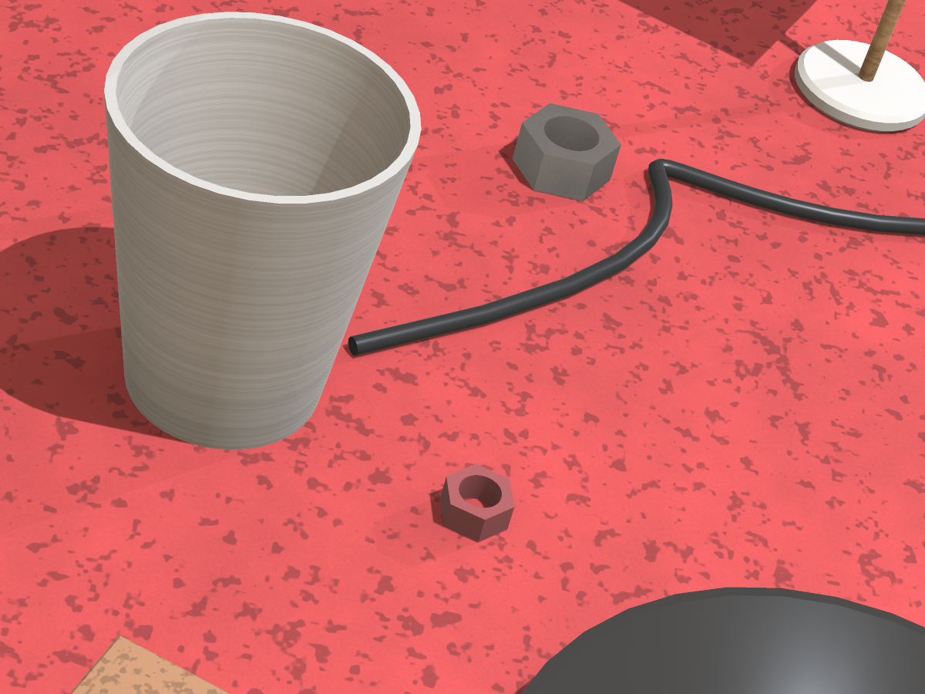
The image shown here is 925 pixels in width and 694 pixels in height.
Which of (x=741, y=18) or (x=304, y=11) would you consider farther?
(x=741, y=18)

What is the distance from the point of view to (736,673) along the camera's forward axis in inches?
20.58

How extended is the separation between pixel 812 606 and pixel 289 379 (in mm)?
162

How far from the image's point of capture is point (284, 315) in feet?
1.713

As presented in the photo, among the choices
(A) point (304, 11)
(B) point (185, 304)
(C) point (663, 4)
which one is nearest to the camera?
(B) point (185, 304)

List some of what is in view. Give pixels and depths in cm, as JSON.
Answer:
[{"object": "nut", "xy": [566, 152], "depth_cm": 67.9}]

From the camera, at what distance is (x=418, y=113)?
526 millimetres

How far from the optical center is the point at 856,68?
2.550 feet

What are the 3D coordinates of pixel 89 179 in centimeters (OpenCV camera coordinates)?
(-12.7, -5.7, 64.4)

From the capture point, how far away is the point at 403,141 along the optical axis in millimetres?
526

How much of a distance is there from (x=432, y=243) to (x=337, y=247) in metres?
0.148

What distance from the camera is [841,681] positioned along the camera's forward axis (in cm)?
52.7

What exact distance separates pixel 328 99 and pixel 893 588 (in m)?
0.225

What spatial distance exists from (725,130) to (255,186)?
0.234 m

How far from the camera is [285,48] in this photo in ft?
1.807

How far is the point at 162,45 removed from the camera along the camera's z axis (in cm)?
53.4

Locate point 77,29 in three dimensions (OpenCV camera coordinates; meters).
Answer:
(-0.143, -0.118, 0.706)

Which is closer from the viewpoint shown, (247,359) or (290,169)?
(247,359)
